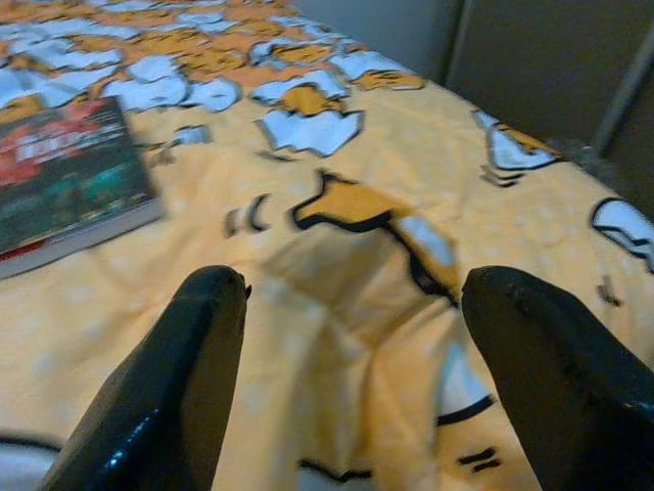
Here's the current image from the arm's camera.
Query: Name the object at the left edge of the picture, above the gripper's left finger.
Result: It is a book with a dark cover.
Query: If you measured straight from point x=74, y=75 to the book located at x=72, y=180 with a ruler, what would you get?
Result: 37.5 cm.
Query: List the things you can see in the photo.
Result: I can see a book, a yellow-orange sheet with a cartoon print, and two black gripper fingers.
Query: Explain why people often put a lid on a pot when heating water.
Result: A lid keeps heat and steam in, so the water boils sooner.
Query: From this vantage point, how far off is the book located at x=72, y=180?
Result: 29.6 cm.
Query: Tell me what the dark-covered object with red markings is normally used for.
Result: Reading.
